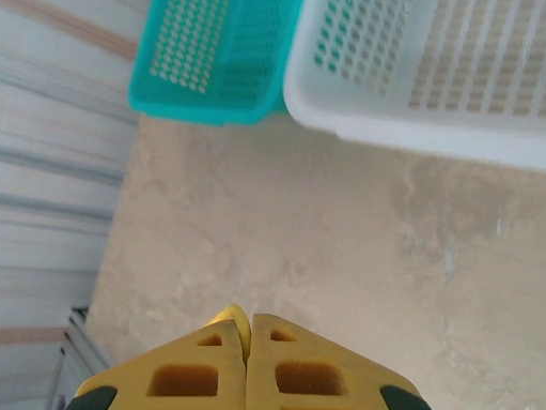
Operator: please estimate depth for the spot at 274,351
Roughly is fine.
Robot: The depth is 8 cm.
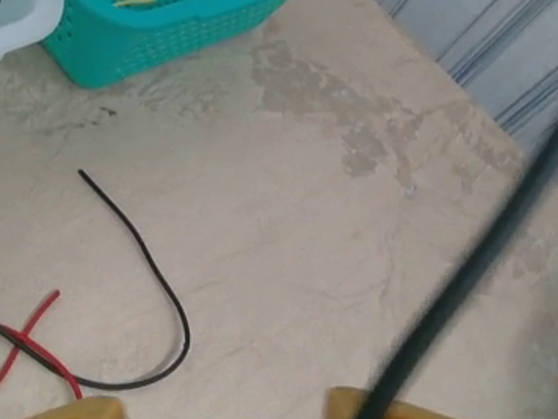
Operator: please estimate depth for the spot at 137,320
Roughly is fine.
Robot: The depth is 35 cm.
